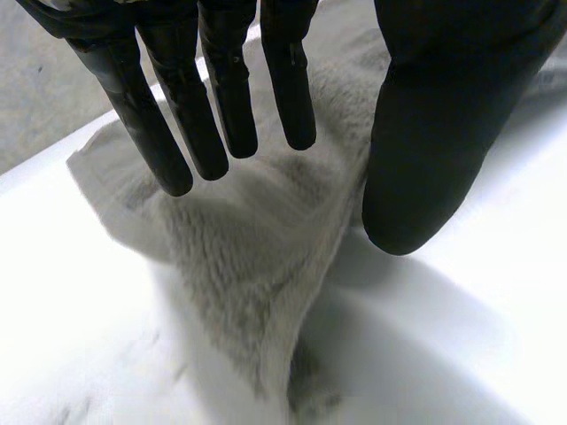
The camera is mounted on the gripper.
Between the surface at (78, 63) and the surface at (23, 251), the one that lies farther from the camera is the surface at (78, 63).
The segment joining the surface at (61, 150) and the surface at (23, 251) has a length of 25.2cm.
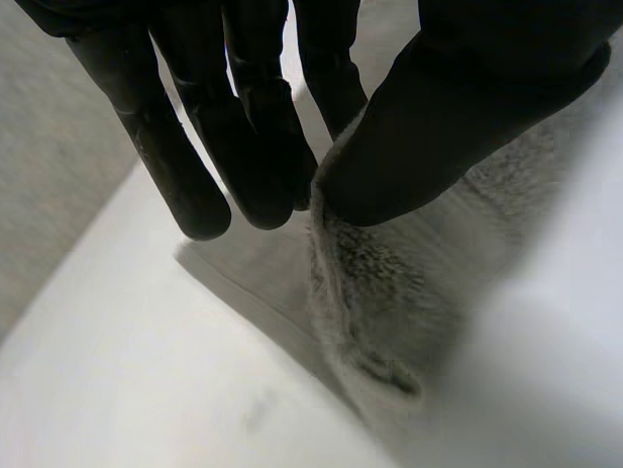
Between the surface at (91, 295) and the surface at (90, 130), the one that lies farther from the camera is the surface at (90, 130).
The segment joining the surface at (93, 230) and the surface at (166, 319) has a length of 32.8cm.
